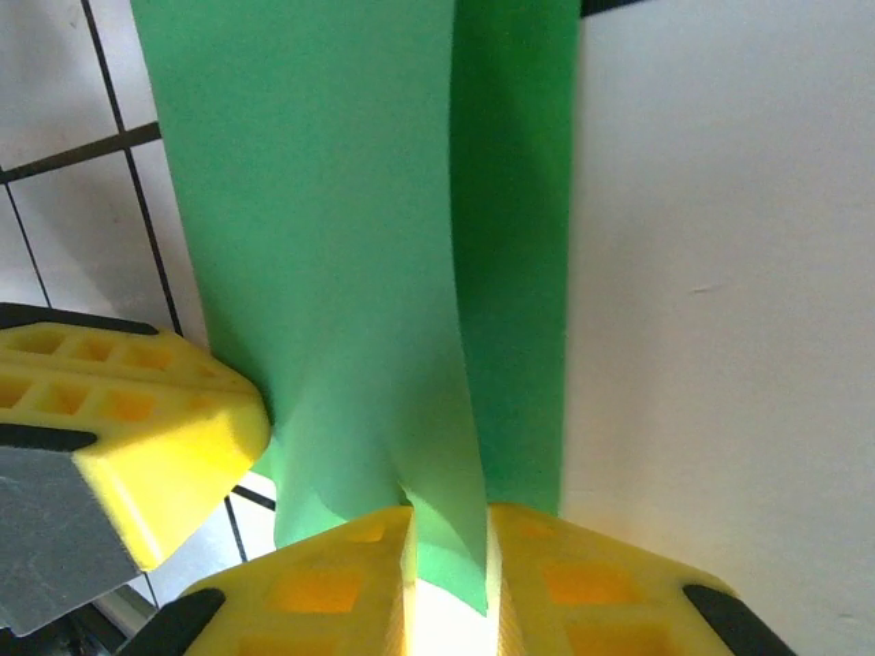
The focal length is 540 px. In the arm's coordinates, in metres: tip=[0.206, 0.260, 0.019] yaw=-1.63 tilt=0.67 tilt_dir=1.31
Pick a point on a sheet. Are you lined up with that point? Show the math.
Sheet: at (342, 246)
Spot straight below the gripper: (474, 510)
Gap right in the image: about -0.028 m
Gap up in the image: about 0.045 m
Image right, in the arm's axes = (cos(yaw), sin(yaw)) = (cos(-1.63), sin(-1.63)) = (-0.059, -0.998)
Image up, in the arm's axes = (-sin(yaw), cos(yaw)) = (0.998, -0.059)
Move = gap right * image right + gap up * image up = -0.028 * (-0.059, -0.998) + 0.045 * (0.998, -0.059) = (0.047, 0.025) m
New position = tip + move = (0.206, 0.260) + (0.047, 0.025) = (0.253, 0.285) m
Length of the move = sqrt(0.047^2 + 0.025^2) = 0.053 m
Lined up (within 0.02 m)? 0.053 >= 0.02, so no
